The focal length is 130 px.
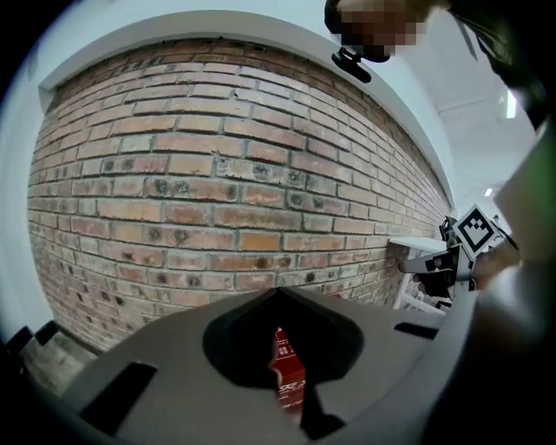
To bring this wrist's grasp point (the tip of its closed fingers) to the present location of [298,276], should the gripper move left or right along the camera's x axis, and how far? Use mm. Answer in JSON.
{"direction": "right", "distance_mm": 53}

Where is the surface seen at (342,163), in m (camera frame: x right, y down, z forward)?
(0.217, -0.199, 0.395)

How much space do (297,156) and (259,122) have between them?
13.8cm

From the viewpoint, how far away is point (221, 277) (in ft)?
0.999

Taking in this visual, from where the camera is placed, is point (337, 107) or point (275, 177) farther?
point (337, 107)

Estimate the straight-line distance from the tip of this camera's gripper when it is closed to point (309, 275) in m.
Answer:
0.317

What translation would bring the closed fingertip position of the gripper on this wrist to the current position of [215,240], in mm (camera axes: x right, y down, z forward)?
(-158, -12, 182)

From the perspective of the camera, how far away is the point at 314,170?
36.1 cm

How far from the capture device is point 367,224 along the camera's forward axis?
460 mm

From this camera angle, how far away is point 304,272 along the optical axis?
383 mm

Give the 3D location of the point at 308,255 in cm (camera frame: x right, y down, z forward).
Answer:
(9.2, 9.8, 38.3)

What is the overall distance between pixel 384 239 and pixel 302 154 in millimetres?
540

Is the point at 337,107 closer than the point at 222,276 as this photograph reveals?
No

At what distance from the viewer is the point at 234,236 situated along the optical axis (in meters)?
0.307

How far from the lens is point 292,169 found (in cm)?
34.0

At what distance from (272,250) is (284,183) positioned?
7.08 inches

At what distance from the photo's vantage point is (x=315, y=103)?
0.345 metres

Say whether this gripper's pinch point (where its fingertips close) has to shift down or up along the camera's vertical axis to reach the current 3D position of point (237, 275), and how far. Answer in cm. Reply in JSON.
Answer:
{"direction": "down", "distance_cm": 8.2}

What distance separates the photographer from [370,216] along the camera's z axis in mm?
464

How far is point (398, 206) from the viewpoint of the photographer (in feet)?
1.796

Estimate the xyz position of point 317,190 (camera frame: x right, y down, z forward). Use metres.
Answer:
(0.115, -0.094, 0.370)

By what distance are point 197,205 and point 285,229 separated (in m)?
0.225

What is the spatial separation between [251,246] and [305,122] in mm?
397

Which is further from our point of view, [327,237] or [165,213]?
[327,237]

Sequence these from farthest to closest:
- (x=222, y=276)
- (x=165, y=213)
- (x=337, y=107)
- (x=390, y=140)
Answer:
(x=390, y=140) → (x=337, y=107) → (x=222, y=276) → (x=165, y=213)

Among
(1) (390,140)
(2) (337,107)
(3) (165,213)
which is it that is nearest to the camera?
(3) (165,213)

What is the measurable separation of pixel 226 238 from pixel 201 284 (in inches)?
5.55
